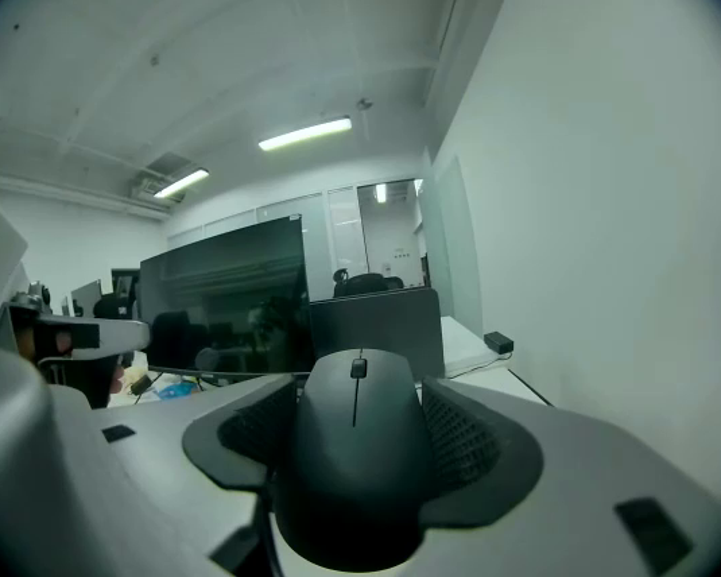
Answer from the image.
Q1. Estimate depth: point <484, 297>.
A1. 1.99 metres.

Q2. Along the viewing direction, how far away is point <448, 188>?
A2. 2.46 metres.

Q3. please estimate depth for point <229, 220>
A3. 3.53 metres.

Q4. depth of point <326, 210>
A4. 3.31 metres.

Q5. depth check: point <279, 115> beyond point <169, 270>? Return a boolean.
A5. True

